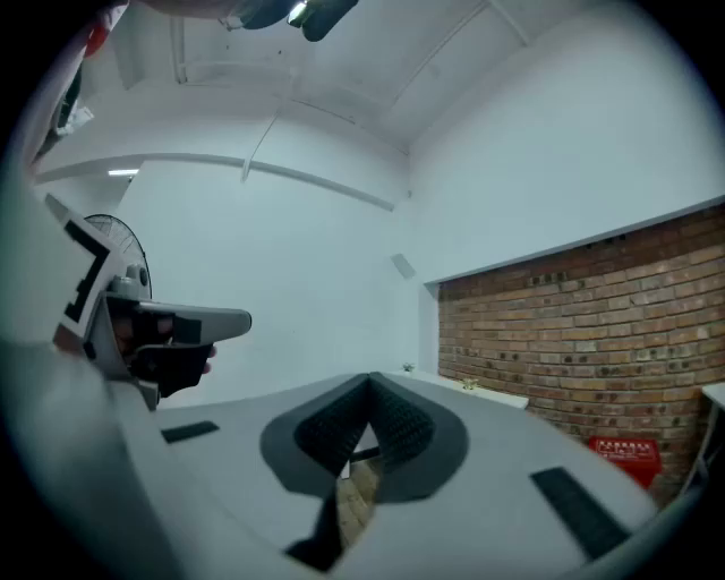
**Question:** Estimate the real-world distance between the surface at (x=270, y=368) and the surface at (x=361, y=340).
**Answer:** 615 mm

**Question:** Estimate the real-world distance between the surface at (x=437, y=355) and the surface at (x=301, y=145).
**Answer:** 2042 mm

**Question:** Estimate the real-world distance between the surface at (x=450, y=194) and the surface at (x=318, y=220).
**Answer:** 999 mm

**Question:** Which of the two, the surface at (x=361, y=340) or the surface at (x=270, y=368), is further from the camera?
**Answer:** the surface at (x=361, y=340)

**Question:** Where along the depth axis is the surface at (x=318, y=220), counting from the camera?
**Answer:** 1175 mm

**Question:** Depth to the surface at (x=437, y=355), please.
**Answer:** 1246 mm

**Question:** The surface at (x=450, y=194) is how far from the camera?
**Answer:** 1117 mm

**Question:** Camera distance of the surface at (x=385, y=293)?
**Answer:** 1322 mm

